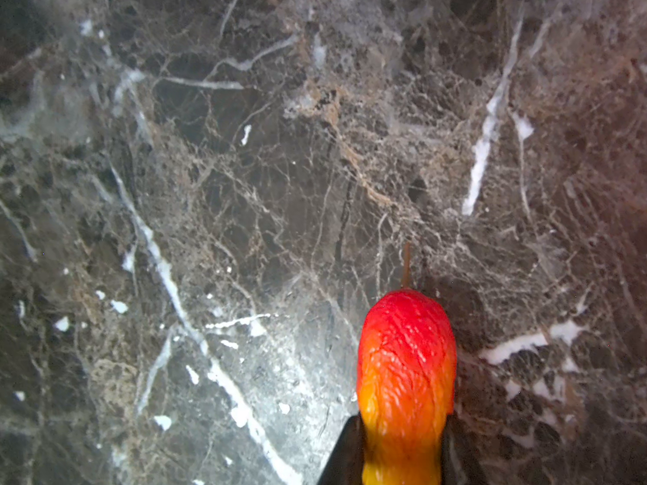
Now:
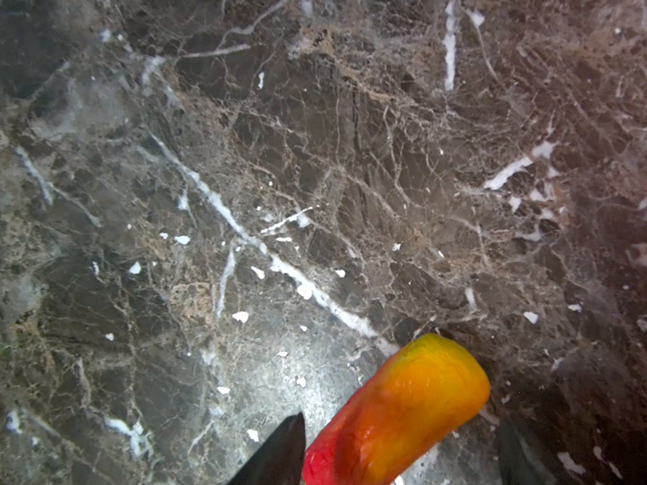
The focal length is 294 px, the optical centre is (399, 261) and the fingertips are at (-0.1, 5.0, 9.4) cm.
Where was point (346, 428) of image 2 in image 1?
out of view
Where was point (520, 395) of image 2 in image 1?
out of view
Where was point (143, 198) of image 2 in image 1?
[87, 242]
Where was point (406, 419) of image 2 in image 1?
out of view
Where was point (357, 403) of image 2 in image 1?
out of view
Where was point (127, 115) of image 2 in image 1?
[89, 134]
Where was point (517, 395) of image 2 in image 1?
out of view
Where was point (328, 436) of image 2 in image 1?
out of view
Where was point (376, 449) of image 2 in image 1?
out of view
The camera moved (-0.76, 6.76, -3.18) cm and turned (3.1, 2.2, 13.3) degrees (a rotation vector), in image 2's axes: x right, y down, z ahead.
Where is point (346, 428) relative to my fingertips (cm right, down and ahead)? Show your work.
Match in image 1: out of view, so can't triangulate
Depth ≈ 11.0 cm
Right of the camera ≈ -2.0 cm
Down from the camera ≈ 5.8 cm
Offset = (right, down, depth) − fingertips = (-2.0, 5.8, 11.0) − (-0.1, 5.0, 9.4) = (-1.9, 0.8, 1.6) cm
Between the fingers? maybe
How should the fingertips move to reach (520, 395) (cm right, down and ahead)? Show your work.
Match in image 1: out of view, so can't triangulate
Depth ≈ 13.2 cm
Right of the camera ≈ 5.5 cm
Down from the camera ≈ 5.6 cm
Offset = (right, down, depth) − fingertips = (5.5, 5.6, 13.2) − (-0.1, 5.0, 9.4) = (5.6, 0.6, 3.8) cm
Between the fingers? no
